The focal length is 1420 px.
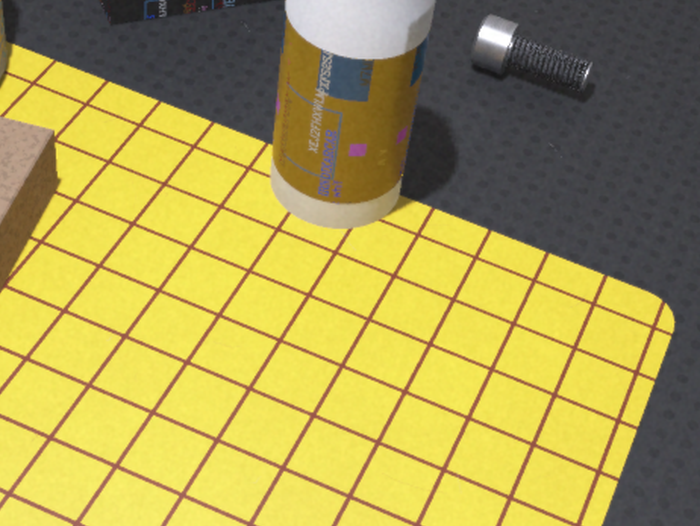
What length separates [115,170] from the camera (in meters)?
0.60

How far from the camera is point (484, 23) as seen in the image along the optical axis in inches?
25.87

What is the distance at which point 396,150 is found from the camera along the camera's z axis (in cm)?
57.2

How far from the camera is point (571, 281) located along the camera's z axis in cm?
58.7

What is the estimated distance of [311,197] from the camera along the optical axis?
58.2 cm

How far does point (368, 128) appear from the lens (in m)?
0.55

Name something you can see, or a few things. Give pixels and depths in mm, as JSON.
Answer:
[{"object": "bottle", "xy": [353, 47], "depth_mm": 521}, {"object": "bolt", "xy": [525, 56], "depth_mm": 658}]

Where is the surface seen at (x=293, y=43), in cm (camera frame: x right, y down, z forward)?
(-2.1, -8.3, 53.7)

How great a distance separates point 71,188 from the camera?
1.940 ft

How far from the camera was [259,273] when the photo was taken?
1.874 feet
